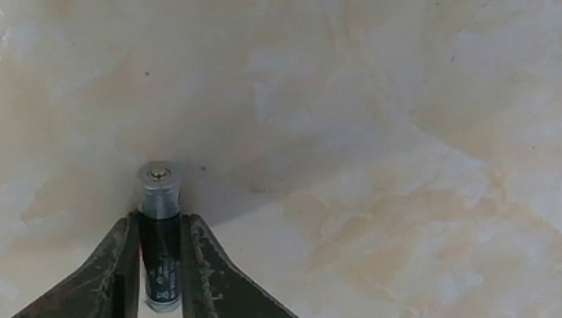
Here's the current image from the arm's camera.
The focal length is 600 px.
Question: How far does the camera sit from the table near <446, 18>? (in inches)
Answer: Roughly 5.4 in.

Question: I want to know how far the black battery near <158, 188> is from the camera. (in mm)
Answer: Looks like 139 mm.

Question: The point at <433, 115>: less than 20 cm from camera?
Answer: yes

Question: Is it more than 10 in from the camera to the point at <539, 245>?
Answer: no

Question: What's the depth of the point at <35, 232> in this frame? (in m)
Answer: 0.139 m from the camera.

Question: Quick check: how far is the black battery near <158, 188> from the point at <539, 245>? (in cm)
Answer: 11.8 cm

